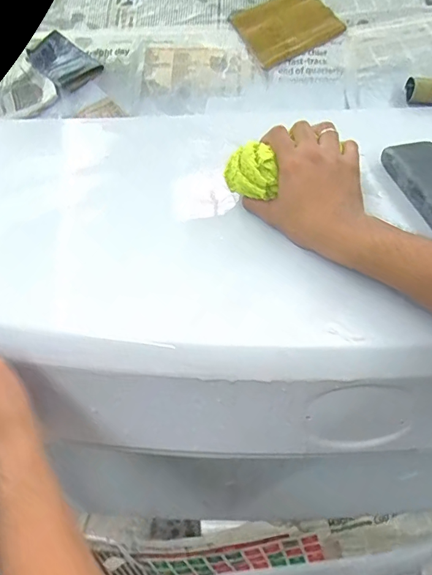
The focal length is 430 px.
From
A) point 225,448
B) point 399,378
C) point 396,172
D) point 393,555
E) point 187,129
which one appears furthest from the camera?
point 393,555

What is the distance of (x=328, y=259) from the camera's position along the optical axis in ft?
1.332

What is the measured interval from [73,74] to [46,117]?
0.074 m

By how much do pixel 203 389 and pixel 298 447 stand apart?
11.6 centimetres

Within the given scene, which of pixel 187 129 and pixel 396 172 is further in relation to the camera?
pixel 187 129

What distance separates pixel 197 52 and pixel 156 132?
0.147 m

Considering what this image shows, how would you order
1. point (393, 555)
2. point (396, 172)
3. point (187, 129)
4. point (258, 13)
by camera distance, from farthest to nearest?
point (393, 555) → point (258, 13) → point (187, 129) → point (396, 172)

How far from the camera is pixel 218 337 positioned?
0.413 metres

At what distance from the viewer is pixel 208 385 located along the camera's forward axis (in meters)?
0.373

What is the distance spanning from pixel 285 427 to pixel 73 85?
1.710 ft

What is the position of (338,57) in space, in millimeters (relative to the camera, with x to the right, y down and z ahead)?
(173, -325, 591)

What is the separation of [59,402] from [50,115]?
397 millimetres

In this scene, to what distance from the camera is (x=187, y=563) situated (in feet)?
2.331

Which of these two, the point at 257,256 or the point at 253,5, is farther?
the point at 253,5

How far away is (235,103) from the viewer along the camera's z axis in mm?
576

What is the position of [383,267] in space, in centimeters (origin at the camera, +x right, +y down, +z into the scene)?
(13.7, -1.7, 35.6)

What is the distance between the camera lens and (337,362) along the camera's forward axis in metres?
0.360

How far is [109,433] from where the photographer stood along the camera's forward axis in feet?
1.361

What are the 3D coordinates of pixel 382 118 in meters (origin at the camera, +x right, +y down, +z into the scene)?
(0.228, -0.232, 0.581)

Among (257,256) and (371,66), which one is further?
(371,66)

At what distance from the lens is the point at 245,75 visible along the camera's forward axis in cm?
58.2

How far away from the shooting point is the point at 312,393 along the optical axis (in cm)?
37.5

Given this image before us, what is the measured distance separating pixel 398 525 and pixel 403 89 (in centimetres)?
63.0
